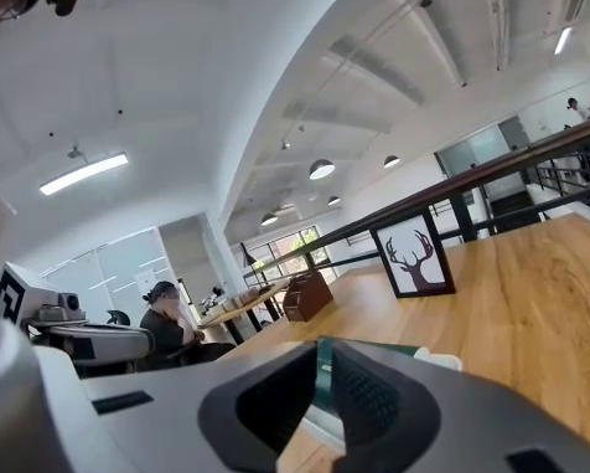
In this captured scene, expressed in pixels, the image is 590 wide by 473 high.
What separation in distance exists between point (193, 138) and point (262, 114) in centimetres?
224.1

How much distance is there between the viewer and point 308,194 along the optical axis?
20.114ft

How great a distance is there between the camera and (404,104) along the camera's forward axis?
12.464 ft

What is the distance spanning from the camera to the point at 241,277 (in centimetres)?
333.0

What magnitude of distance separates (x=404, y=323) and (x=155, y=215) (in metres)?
3.687

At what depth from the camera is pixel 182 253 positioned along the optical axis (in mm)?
3595

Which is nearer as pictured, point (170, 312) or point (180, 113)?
point (170, 312)

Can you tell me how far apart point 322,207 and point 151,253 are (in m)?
4.958

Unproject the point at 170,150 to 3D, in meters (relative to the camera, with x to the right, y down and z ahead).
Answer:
(-2.258, -1.544, 2.998)

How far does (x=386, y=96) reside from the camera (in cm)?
346.3

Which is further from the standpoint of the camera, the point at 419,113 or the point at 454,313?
the point at 419,113

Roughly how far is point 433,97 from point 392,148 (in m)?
1.838

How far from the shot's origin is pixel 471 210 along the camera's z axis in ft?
10.756

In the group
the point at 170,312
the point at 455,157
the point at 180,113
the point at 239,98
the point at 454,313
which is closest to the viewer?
the point at 454,313

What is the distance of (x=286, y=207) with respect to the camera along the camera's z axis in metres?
6.146

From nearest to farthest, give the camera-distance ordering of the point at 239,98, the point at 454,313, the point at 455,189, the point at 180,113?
the point at 454,313, the point at 455,189, the point at 239,98, the point at 180,113

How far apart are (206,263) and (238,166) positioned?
2398 mm

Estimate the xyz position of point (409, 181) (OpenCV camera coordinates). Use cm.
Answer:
(335.9, -168.2, 489.0)

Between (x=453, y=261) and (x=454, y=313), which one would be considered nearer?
(x=454, y=313)

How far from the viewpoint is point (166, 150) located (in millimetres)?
2948

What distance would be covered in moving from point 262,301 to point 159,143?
10.446 ft

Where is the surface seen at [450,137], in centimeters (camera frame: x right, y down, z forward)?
(386.0, -263.9, 356.5)

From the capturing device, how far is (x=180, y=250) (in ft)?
11.765
